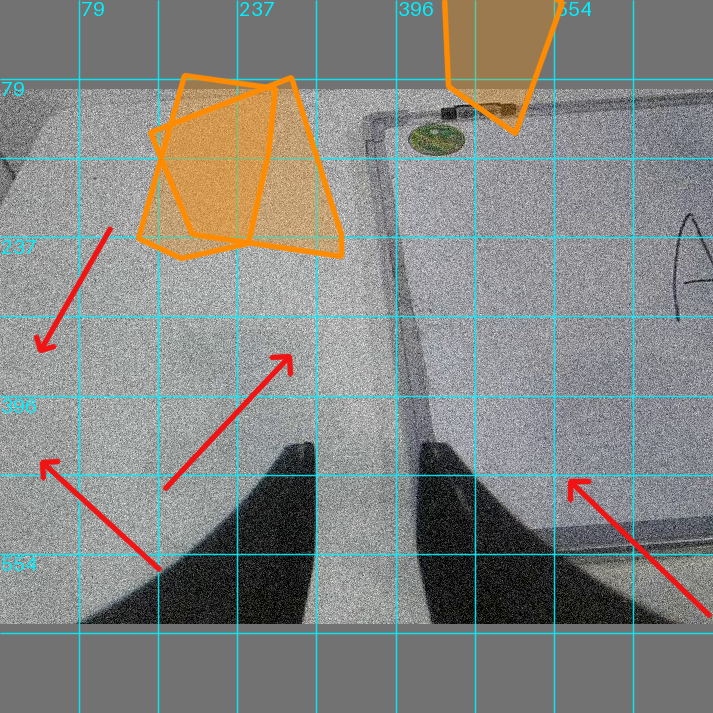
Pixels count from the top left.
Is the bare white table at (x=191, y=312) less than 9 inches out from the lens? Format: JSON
{"answer": false}

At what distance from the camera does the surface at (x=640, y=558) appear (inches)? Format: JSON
{"answer_in": 11.5}

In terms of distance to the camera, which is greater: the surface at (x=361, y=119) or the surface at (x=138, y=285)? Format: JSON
{"answer": "surface at (x=361, y=119)"}

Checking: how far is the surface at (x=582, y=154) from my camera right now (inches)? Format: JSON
{"answer_in": 20.0}

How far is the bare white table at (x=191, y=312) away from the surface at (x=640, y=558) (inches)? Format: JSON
{"answer_in": 12.8}

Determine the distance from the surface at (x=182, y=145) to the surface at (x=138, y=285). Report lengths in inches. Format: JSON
{"answer_in": 7.7}

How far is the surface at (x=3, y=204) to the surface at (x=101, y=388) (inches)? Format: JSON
{"answer_in": 10.0}

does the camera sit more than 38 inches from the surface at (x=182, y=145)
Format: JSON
{"answer": false}

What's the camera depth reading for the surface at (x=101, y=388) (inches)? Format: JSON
{"answer_in": 14.5}

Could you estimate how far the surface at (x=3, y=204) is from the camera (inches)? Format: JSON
{"answer_in": 19.7}

